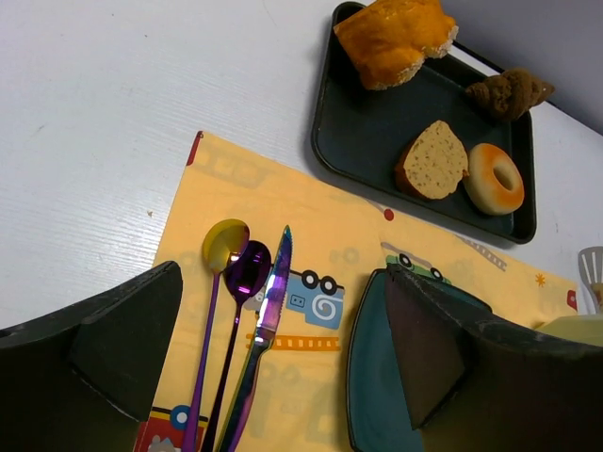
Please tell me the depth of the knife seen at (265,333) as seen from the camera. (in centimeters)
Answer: approx. 33.3 centimeters
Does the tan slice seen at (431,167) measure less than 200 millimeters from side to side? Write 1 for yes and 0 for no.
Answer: 1
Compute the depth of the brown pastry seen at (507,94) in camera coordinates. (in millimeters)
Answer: approx. 500 millimeters
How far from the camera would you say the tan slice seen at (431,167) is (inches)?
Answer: approx. 17.3 inches
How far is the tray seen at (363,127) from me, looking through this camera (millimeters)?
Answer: approx. 439 millimeters
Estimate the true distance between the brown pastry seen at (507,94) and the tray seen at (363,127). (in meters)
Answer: approx. 0.227 meters
